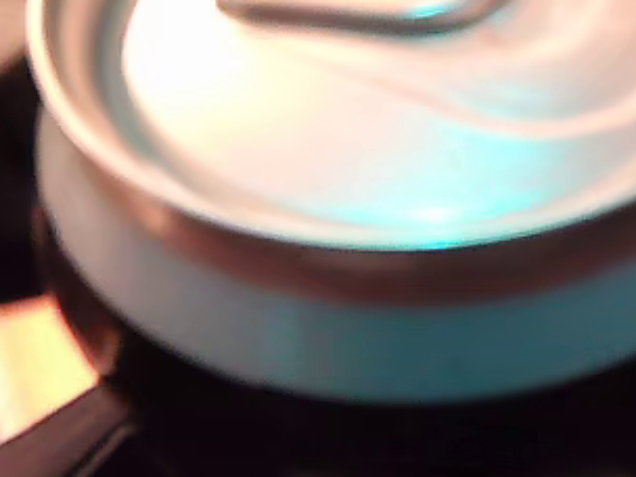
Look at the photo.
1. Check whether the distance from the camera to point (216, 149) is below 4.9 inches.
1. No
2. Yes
2. Yes
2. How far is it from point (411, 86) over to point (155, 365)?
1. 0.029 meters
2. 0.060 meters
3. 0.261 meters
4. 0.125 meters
1. 0.029 meters
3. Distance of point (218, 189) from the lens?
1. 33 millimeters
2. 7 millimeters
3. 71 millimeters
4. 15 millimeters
3. 71 millimeters
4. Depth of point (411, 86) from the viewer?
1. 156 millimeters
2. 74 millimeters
2. 74 millimeters
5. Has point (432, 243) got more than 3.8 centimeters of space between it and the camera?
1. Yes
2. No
1. Yes
